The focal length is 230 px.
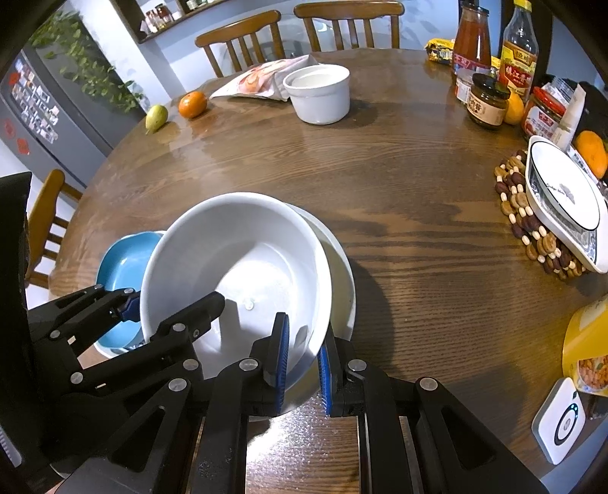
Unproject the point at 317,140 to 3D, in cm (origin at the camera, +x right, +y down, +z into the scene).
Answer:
(1.8, -14.5, 25.8)

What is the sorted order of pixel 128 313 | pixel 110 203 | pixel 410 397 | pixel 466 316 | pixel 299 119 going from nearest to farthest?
pixel 410 397, pixel 128 313, pixel 466 316, pixel 299 119, pixel 110 203

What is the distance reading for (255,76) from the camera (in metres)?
0.295

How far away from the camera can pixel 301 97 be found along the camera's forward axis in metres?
0.229

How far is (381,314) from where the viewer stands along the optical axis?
0.166 m

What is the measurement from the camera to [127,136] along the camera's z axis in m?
0.506

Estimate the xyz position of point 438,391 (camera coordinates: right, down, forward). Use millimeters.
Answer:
(46, 44, 60)

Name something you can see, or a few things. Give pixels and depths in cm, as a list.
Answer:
- large white bowl [236,251]: 16.1 cm
- blue dish [122,262]: 23.1 cm

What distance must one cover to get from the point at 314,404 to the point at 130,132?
842 mm

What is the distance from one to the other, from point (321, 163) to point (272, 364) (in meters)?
0.218

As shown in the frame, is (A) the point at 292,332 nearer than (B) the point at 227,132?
Yes

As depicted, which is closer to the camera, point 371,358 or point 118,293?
point 118,293

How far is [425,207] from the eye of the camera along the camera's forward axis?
0.192m

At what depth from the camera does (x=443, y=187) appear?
0.643 feet

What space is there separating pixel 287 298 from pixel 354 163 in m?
0.163

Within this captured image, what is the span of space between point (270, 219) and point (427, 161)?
192 millimetres

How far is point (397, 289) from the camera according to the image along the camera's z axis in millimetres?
170

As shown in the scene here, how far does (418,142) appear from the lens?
0.741 ft
